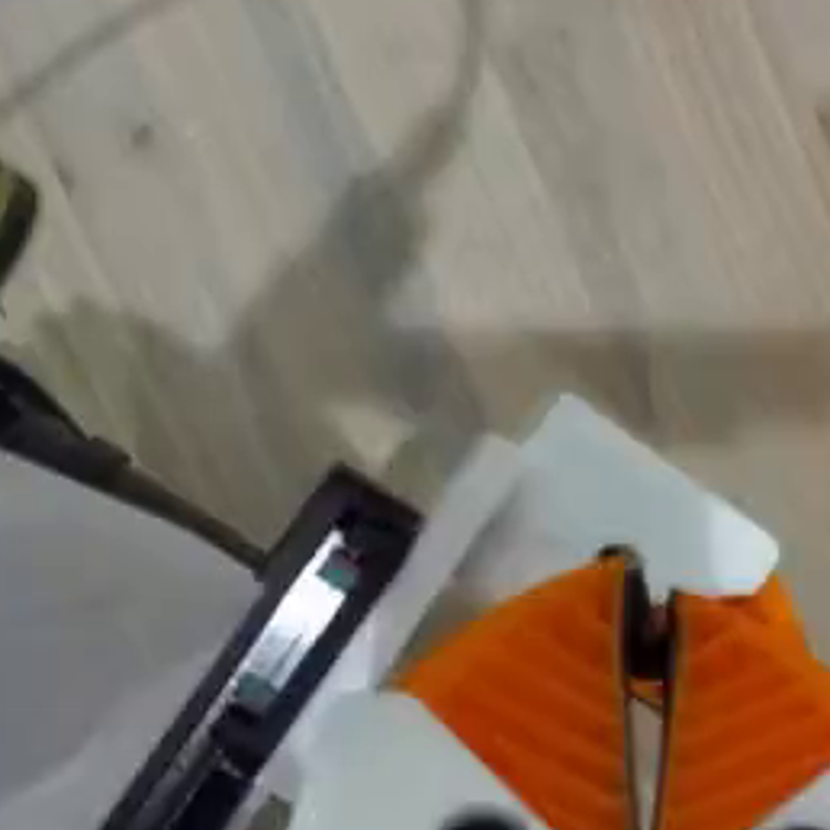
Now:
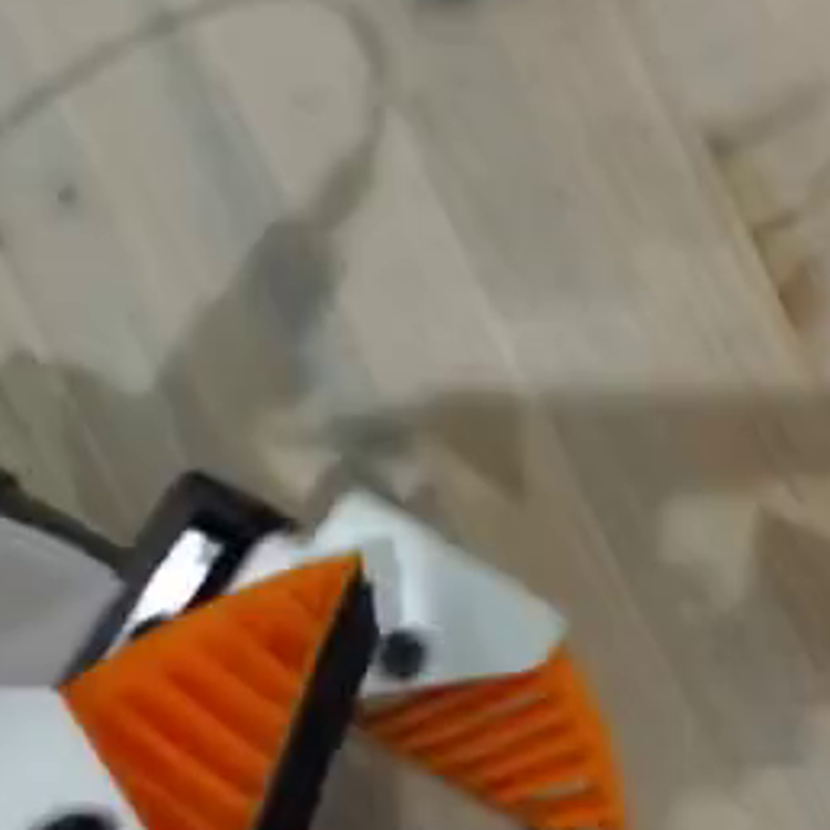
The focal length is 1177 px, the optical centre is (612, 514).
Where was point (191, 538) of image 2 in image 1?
[334, 538]
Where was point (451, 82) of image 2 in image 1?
[554, 35]
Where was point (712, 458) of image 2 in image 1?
[803, 449]
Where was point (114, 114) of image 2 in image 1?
[194, 50]
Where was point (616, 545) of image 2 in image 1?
hidden
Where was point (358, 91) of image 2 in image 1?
[455, 40]
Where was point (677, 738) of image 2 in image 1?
hidden
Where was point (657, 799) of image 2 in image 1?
hidden
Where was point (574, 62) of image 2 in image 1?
[684, 22]
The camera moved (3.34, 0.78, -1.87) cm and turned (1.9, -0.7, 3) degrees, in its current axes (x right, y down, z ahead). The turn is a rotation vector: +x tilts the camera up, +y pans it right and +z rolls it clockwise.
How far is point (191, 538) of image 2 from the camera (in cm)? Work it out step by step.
Same point in image 1: (334, 538)
Lens distortion: small
Corrected for the turn = (334, 538) rotated by (-1.9, 0.7, -3) degrees = (351, 591)
Shift in x = 351 - 191 = 160 px
Pixels from centre = 351 - 612 = -261 px
Depth = (focal length × move right - pixels from centre × move ahead) / shift = (1177 × 3.34 - (-261) × (-1.87)) / 160 = (3931.18 - 488.07) / 160 = 3443.11 / 160 = 21.5 cm
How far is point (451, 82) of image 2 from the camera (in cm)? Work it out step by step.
Same point in image 1: (554, 35)
Lens distortion: small
Corrected for the turn = (554, 35) rotated by (-1.9, 0.7, -3) degrees = (545, 83)
Shift in x = 545 - 451 = 94 px
Pixels from centre = 545 - 612 = -67 px
Depth = (focal length × move right - pixels from centre × move ahead) / shift = (1177 × 3.34 - (-67) × (-1.87)) / 94 = (3931.18 - 125.29) / 94 = 3805.89 / 94 = 40.5 cm
